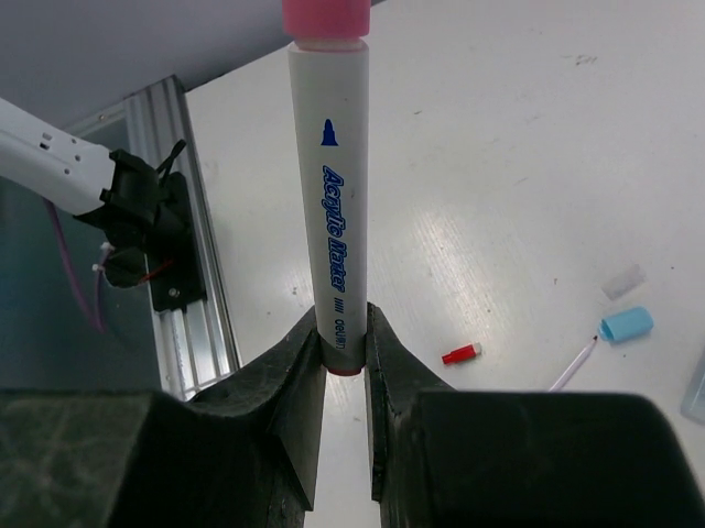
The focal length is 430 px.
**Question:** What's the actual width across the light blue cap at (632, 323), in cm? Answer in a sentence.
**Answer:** The light blue cap at (632, 323) measures 2.5 centimetres across.

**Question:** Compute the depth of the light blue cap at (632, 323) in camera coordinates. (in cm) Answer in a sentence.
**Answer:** In camera coordinates, the light blue cap at (632, 323) has a depth of 41.0 centimetres.

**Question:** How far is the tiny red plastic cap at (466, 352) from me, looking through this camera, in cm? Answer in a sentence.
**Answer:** Along the camera's viewing axis, the tiny red plastic cap at (466, 352) is 43.9 centimetres out.

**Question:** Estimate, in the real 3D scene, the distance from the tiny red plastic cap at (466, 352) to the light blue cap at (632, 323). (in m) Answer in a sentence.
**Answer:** The distance separating the tiny red plastic cap at (466, 352) and the light blue cap at (632, 323) is roughly 0.159 metres.

